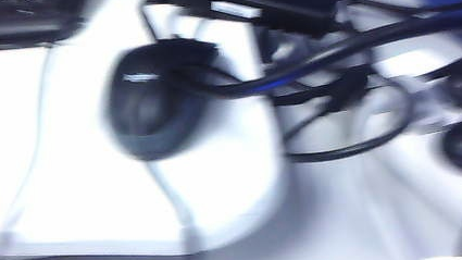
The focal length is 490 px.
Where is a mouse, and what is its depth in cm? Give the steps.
Position in the image: (153, 114)
Opposite edges: (109, 87), (205, 107)
Span in the image = sqrt((205 - 109)^2 + (107 - 87)^2) = 98 px
Physical span ≈ 5.3 cm
Distance = focal length * physical span / span in the image = 490 * 5.3 / 98 = 26.5 cm
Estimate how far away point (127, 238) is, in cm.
21.8
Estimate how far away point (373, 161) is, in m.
0.30
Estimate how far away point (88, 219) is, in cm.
22.8
